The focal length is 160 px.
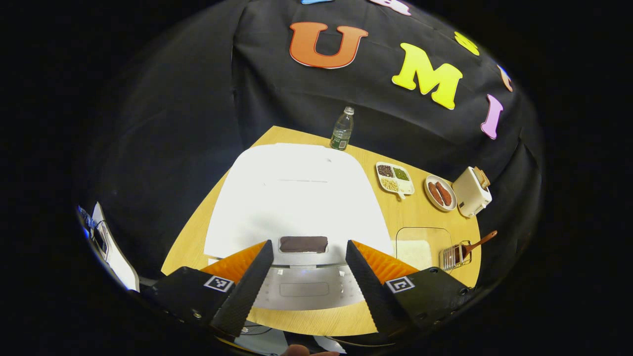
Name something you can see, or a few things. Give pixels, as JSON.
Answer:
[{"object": "rice cooker", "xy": [296, 202]}]

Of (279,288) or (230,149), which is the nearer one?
(279,288)

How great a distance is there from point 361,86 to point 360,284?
2.229 ft

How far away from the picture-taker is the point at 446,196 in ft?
1.557

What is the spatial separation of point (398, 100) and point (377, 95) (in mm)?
96

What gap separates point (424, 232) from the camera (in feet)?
1.199

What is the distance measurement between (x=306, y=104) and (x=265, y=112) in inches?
8.03

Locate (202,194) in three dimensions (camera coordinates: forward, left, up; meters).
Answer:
(0.689, 0.611, -0.084)

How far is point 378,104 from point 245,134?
2.194ft

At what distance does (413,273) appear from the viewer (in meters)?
0.071

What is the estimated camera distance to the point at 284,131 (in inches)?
24.85

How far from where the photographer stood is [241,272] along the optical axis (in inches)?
3.47

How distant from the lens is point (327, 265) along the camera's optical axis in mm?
144

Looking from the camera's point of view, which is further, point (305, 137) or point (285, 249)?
point (305, 137)

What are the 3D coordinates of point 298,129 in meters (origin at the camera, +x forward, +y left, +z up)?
(0.692, 0.076, 0.265)

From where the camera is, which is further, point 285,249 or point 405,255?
point 405,255

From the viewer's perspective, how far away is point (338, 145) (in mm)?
497

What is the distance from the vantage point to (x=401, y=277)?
7.0cm
